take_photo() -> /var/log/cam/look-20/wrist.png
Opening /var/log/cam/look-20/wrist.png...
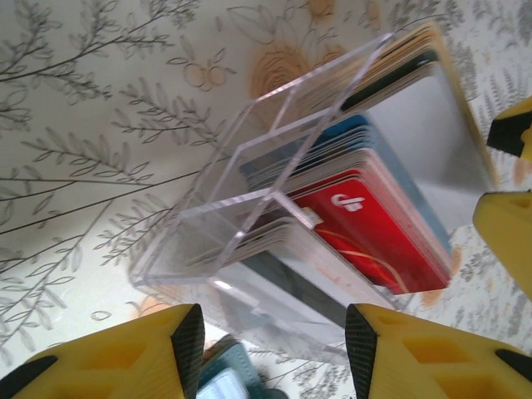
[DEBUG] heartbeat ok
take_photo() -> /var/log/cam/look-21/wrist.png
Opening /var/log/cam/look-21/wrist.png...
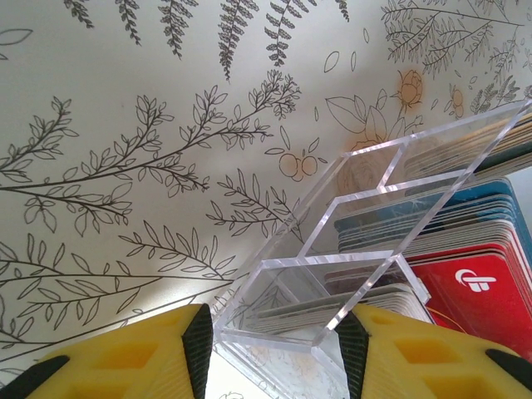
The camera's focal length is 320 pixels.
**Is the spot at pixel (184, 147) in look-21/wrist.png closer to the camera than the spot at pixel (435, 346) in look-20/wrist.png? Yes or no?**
No

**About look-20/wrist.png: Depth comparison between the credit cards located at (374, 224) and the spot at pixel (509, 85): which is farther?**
The spot at pixel (509, 85)

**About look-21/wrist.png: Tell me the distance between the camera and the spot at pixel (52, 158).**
88 mm

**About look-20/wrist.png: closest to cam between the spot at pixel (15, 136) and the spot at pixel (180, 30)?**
The spot at pixel (15, 136)

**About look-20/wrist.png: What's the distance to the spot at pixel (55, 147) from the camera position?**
108 mm

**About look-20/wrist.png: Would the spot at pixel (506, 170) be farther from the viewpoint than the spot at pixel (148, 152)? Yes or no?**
Yes

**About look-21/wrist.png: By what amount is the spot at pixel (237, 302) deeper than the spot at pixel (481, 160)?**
24 mm

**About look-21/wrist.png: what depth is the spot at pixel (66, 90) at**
89 mm

